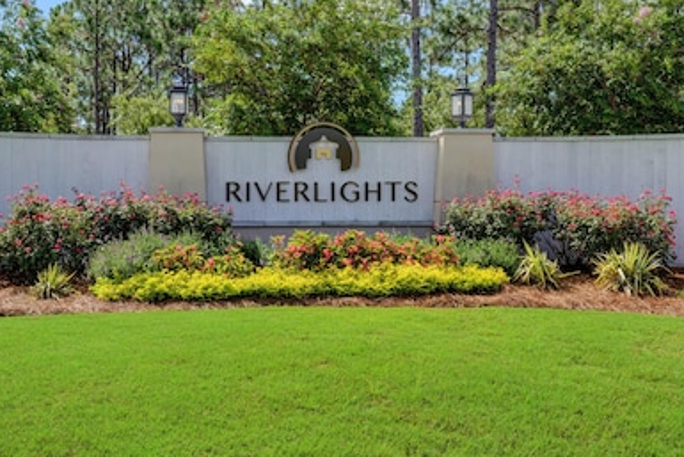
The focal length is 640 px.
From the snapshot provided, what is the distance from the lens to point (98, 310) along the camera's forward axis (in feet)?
20.1

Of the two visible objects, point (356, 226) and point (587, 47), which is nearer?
point (356, 226)

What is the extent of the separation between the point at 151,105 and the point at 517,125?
11512 mm

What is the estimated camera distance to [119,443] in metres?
2.99

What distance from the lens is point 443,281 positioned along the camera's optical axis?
708 centimetres

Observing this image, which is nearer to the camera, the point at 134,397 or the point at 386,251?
the point at 134,397

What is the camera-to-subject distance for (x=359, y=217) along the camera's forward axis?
10.0m

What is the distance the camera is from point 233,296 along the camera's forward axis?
670 centimetres

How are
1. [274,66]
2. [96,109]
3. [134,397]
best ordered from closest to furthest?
[134,397] → [274,66] → [96,109]

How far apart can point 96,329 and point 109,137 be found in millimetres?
5016

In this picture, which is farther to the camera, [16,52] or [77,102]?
[77,102]

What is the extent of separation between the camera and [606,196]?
992 centimetres

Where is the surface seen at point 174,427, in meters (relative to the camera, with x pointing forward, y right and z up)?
(3.18, -0.84, -1.00)

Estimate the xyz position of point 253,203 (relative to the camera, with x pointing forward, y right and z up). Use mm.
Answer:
(9859, -1391, 390)

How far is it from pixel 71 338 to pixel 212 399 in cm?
183

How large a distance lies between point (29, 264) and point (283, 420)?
5303 millimetres

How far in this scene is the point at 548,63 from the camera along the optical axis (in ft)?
44.2

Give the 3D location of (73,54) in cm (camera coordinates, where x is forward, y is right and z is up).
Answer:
(2567, -1108, 719)

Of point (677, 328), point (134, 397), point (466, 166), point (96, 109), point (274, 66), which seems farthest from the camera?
point (96, 109)

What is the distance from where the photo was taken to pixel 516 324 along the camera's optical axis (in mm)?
5498

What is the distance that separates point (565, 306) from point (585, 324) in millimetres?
1270

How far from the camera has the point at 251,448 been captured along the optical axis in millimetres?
3002

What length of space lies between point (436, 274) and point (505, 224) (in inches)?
76.8
